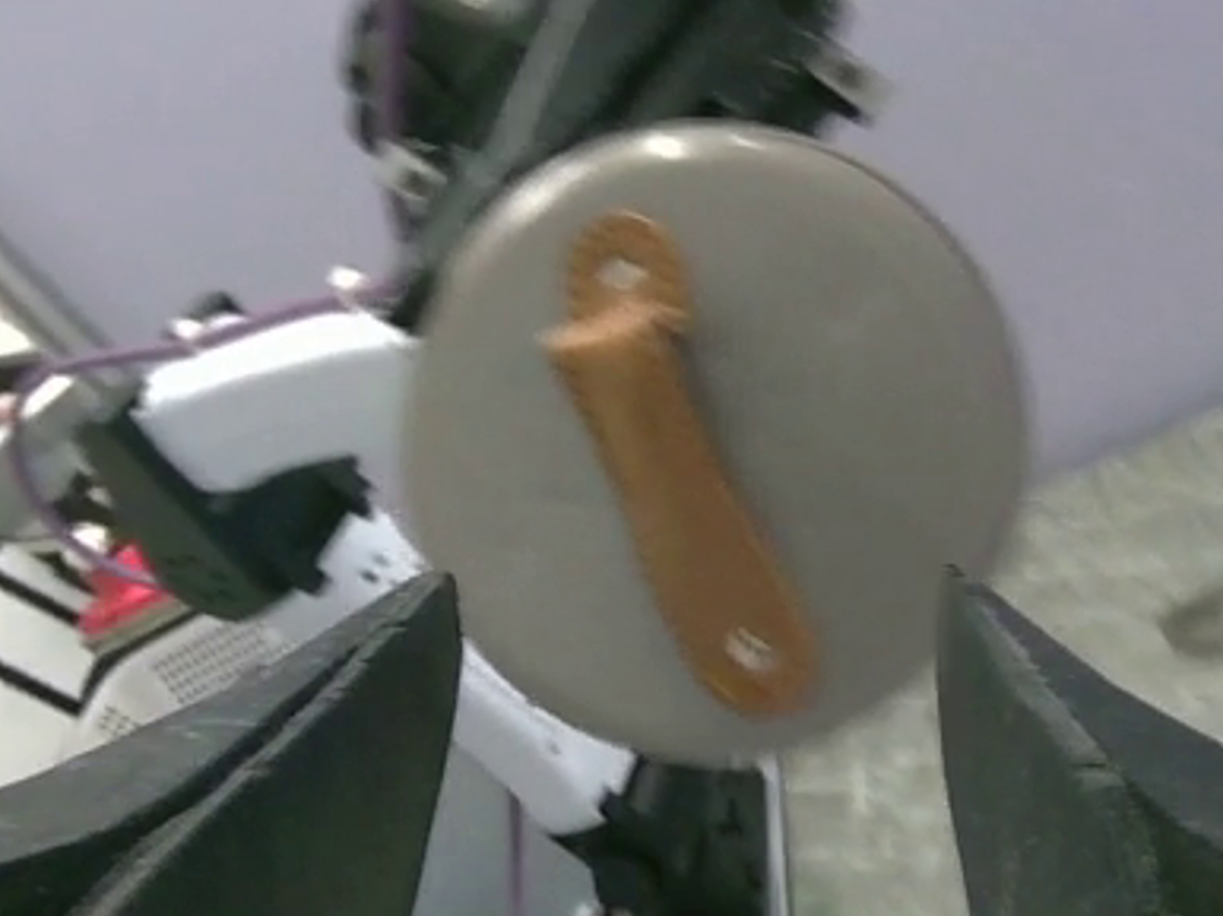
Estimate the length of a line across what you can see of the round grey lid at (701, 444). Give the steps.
Actual size ≈ 10.4 cm
Endpoints: (537, 699), (876, 175)
Size in pixels = √((876 - 537)² + (699 - 175)²) = 624 px
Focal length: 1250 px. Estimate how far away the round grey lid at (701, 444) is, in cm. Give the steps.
Depth = focal length × actual size / size in pixels = 1250 × 10.4 / 624 = 20.8 cm
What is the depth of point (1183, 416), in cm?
87.6
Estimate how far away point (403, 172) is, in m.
0.289
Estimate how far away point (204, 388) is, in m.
0.491
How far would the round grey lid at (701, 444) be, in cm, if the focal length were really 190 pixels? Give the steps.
Depth = focal length × actual size / size in pixels = 190 × 10.4 / 624 = 3.2 cm
